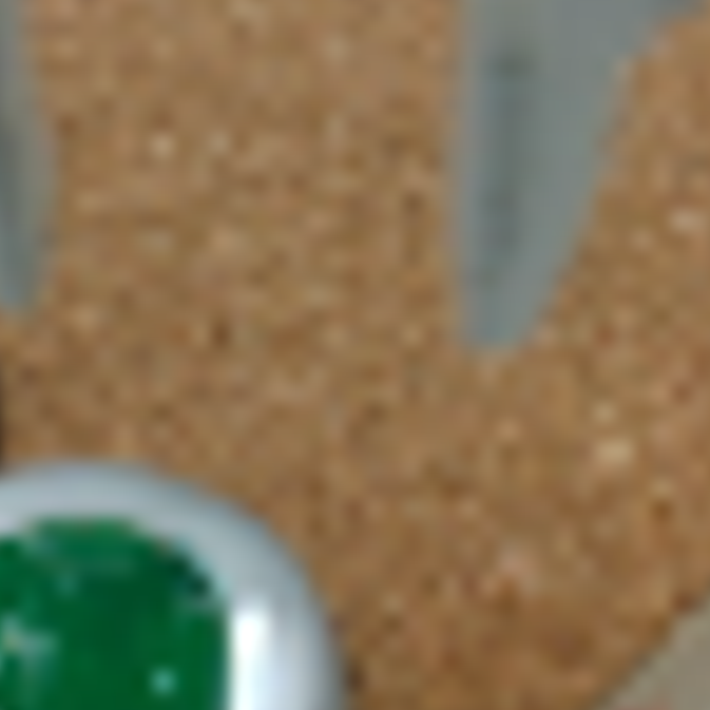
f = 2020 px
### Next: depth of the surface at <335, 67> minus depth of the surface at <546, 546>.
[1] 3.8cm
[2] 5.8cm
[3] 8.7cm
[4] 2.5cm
[2] 5.8cm

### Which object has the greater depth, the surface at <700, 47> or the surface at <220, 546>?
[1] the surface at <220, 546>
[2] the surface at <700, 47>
[2] the surface at <700, 47>

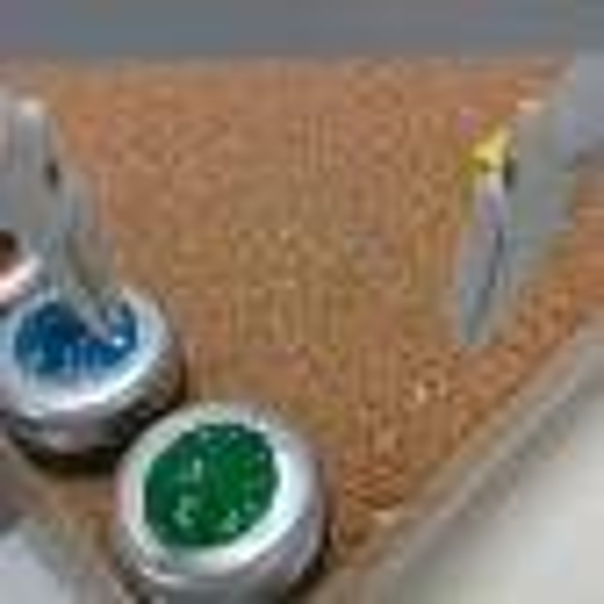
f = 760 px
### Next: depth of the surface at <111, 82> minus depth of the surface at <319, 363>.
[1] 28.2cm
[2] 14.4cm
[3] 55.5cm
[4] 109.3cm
[2] 14.4cm

